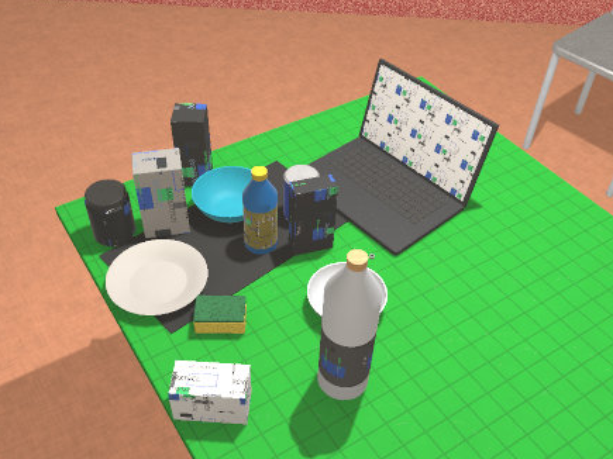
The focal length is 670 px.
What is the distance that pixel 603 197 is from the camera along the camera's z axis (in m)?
2.552

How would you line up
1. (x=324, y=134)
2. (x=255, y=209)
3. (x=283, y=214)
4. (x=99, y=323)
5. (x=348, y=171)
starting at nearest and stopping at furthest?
(x=255, y=209), (x=283, y=214), (x=348, y=171), (x=324, y=134), (x=99, y=323)

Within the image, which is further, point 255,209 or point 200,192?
point 200,192

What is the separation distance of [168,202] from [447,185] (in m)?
0.607

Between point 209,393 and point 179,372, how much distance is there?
6.4 cm

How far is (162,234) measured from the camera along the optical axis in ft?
4.580

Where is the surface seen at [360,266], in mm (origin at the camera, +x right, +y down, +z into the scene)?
(75, 52, 945)

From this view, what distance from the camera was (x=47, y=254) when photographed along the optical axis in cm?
226.5

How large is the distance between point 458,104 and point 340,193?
31.3 cm

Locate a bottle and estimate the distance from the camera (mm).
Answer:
(259, 213), 1291 mm

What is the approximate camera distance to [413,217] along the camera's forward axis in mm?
1443

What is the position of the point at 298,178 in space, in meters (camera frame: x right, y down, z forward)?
(-0.017, -0.105, 1.376)

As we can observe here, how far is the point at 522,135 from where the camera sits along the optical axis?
2.816m

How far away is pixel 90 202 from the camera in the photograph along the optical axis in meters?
1.296

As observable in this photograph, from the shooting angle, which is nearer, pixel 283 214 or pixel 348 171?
pixel 283 214

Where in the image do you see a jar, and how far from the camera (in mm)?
(110, 213), 1304 mm

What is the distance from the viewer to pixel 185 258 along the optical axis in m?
1.342

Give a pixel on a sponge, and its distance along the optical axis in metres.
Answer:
(220, 314), 1.209 metres

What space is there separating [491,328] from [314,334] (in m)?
0.330

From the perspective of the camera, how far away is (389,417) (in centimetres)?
111.9
